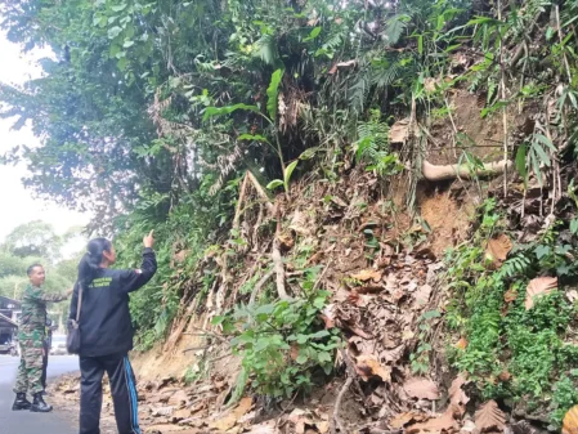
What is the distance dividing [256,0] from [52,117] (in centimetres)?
614

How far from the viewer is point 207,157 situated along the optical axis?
27.3 ft

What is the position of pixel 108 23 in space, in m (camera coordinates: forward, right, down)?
(8.15, -2.83, -3.04)

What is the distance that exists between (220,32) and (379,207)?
4112 millimetres

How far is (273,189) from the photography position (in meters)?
7.73

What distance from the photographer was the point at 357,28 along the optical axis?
23.2 feet

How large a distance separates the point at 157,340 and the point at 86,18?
19.4 feet

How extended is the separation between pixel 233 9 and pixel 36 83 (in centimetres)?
639

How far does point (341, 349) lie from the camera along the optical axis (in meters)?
4.18

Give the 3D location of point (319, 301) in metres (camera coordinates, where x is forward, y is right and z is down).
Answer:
(4.43, 0.27, 0.75)

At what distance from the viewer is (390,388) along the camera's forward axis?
3.83m

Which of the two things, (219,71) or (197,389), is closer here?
(197,389)

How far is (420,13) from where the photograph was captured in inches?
257

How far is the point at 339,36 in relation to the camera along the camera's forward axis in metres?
6.93

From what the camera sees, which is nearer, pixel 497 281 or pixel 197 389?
pixel 497 281

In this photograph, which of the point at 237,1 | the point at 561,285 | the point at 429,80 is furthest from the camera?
the point at 237,1

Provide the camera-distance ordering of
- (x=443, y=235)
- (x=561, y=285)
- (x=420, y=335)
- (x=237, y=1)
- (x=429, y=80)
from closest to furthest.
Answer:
(x=561, y=285) → (x=420, y=335) → (x=443, y=235) → (x=429, y=80) → (x=237, y=1)

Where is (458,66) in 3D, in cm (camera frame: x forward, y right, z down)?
(640, 219, -194)

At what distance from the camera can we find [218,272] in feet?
24.7

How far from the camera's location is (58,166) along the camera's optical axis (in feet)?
40.4

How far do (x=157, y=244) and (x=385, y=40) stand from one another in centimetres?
565

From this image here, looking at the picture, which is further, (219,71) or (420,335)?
(219,71)

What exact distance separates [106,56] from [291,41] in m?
3.84
